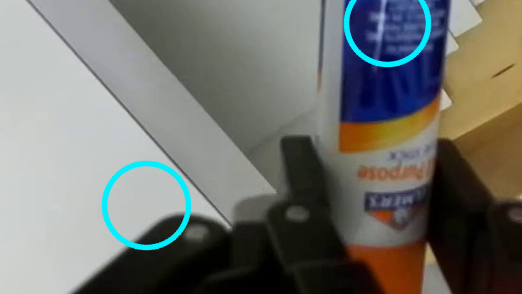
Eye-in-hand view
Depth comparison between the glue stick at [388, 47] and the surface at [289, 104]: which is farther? The surface at [289, 104]
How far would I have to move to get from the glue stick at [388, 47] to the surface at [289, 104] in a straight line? Approx. 24.4 centimetres
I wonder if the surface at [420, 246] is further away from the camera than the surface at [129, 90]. No
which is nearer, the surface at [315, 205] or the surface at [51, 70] The surface at [315, 205]
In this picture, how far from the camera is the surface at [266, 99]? Approx. 37.7 centimetres
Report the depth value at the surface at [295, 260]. Approx. 10.9 centimetres
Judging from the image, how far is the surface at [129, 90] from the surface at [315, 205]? Approx. 13.7 centimetres
